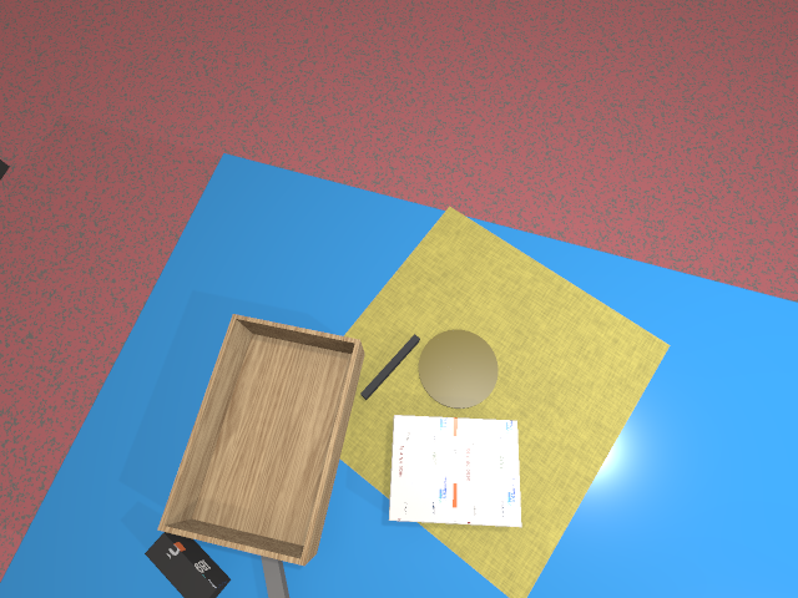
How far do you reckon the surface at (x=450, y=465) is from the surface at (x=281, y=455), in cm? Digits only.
19.9
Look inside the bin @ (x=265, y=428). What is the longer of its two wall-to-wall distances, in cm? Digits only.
22.1
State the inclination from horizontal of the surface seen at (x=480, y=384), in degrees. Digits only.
0
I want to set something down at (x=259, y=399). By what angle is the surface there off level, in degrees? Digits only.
0
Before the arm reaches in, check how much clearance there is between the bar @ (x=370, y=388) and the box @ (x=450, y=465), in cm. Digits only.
4.0
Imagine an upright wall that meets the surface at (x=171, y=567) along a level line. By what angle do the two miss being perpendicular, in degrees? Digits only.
0
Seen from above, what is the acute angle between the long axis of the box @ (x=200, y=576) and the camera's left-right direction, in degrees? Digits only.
40
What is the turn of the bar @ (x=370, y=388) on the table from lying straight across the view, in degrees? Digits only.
48
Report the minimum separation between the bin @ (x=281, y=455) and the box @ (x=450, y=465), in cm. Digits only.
5.4
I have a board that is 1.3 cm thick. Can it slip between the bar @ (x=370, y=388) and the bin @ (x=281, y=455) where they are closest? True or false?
false
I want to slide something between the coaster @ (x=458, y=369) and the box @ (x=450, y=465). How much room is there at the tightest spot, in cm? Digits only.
1.6
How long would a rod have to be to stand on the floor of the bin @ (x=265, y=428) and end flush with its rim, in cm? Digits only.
6.4
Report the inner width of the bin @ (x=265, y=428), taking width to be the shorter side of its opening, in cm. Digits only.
14.2
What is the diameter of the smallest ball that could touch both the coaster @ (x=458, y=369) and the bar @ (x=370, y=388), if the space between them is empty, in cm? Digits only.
0.9
